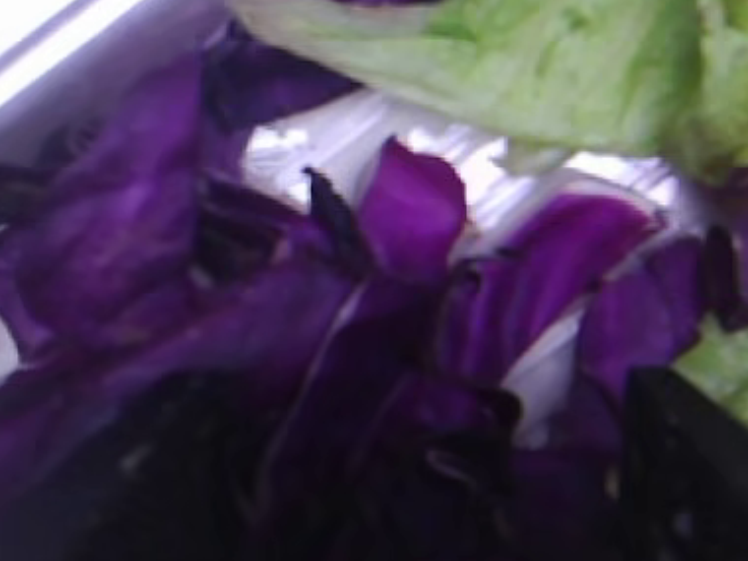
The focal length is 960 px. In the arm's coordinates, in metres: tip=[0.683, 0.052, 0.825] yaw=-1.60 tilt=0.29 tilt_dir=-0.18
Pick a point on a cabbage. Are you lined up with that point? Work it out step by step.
Cabbage: pixel (355, 380)
Spot straight below the gripper: (420, 424)
Error right in the image ≈ -0.008 m
Error up in the image ≈ 0.006 m
Image right, in the arm's axes = (cos(yaw), sin(yaw)) = (cos(-1.60), sin(-1.60)) = (-0.029, -1.000)
Image up, in the arm's axes = (-sin(yaw), cos(yaw)) = (1.000, -0.029)
Move = error right * image right + error up * image up = -0.008 * (-0.029, -1.000) + 0.006 * (1.000, -0.029) = (0.006, 0.008) m
Target = tip + move = (0.683, 0.052) + (0.006, 0.008) = (0.689, 0.060) m
Length of the move = sqrt(0.006^2 + 0.008^2) = 0.010 m
Lined up (within 0.02 m)? 0.010 < 0.02, so yes
